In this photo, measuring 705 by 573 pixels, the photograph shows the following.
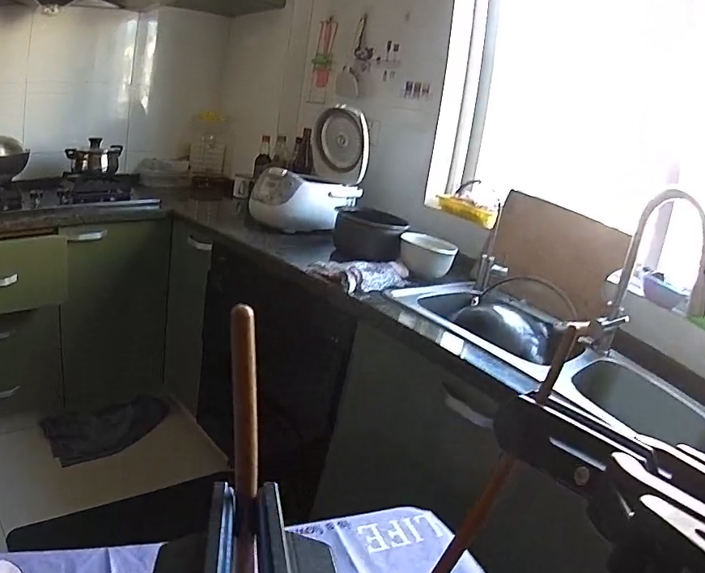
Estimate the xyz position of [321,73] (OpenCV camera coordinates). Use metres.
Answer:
(-0.081, -0.823, 1.797)

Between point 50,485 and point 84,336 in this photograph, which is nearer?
point 50,485

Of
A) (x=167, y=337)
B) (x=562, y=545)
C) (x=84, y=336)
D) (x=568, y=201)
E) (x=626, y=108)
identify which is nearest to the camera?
(x=562, y=545)

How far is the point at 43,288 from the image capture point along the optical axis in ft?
4.06

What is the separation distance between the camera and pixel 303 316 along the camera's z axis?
114.5 cm

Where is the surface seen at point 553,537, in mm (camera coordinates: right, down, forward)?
(357, 390, 709)

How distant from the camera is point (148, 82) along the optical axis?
6.198ft

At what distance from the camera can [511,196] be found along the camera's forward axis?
136.5 centimetres

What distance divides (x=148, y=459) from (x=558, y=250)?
1.42m

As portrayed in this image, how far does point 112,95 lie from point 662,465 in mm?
2152

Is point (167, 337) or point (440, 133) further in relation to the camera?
point (167, 337)

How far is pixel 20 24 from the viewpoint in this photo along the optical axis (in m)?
1.41

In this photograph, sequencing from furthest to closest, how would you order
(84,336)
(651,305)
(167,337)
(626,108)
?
(167,337) > (84,336) > (626,108) > (651,305)

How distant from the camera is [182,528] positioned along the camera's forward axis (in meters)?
1.24

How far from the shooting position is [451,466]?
0.87 m

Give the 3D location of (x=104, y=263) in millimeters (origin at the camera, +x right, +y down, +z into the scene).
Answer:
(-776, -94, 1442)

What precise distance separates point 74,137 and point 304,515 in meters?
1.66

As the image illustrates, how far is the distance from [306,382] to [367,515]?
0.65 meters

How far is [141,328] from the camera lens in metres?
1.62

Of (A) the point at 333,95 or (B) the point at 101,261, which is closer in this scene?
(B) the point at 101,261

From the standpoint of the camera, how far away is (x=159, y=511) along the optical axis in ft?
4.20

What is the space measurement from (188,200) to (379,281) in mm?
949

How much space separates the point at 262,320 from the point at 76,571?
3.068 feet
